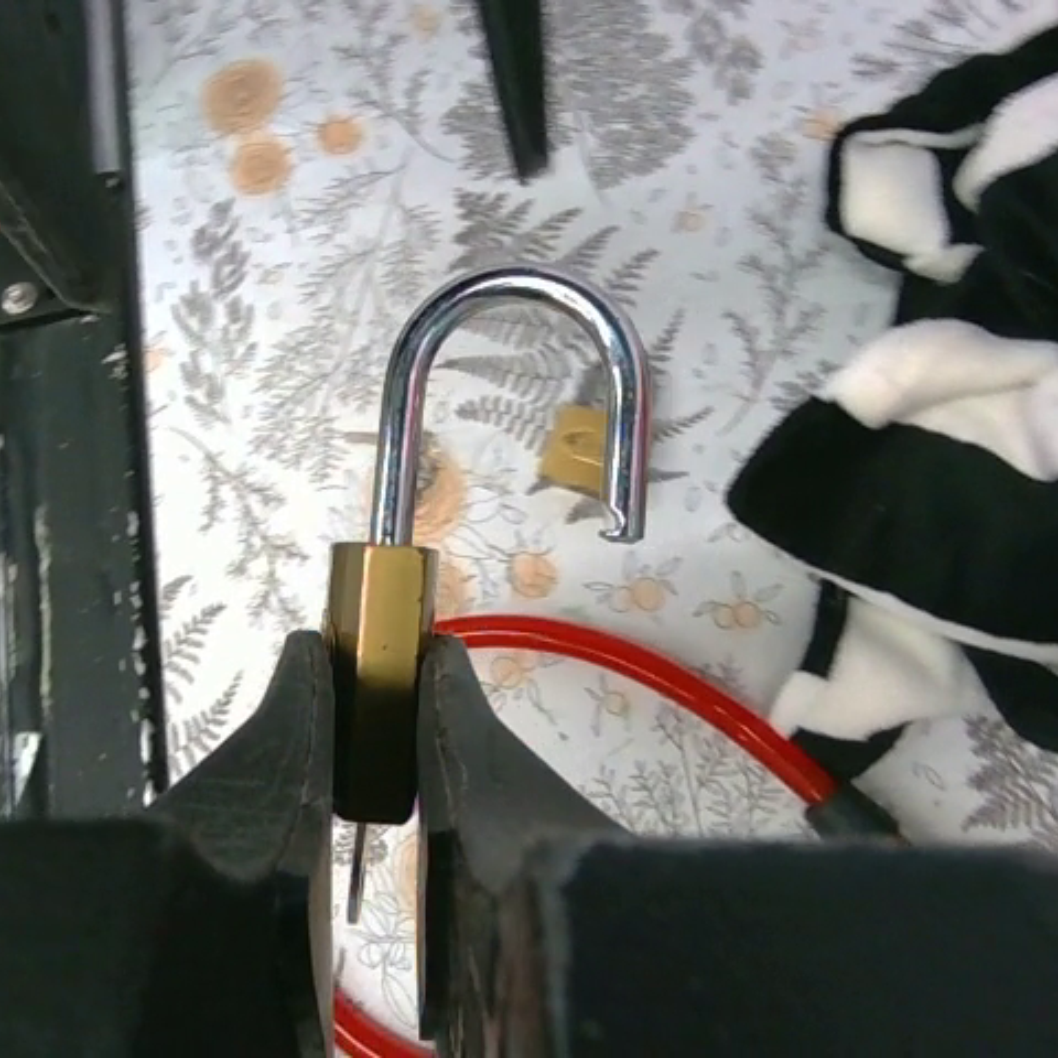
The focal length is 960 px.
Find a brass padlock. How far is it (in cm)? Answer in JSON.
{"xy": [576, 439], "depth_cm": 36.9}
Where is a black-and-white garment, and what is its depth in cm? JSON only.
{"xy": [1030, 486], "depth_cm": 27.7}
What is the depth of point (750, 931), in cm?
3.2
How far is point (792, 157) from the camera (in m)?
0.389
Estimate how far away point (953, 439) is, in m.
0.301
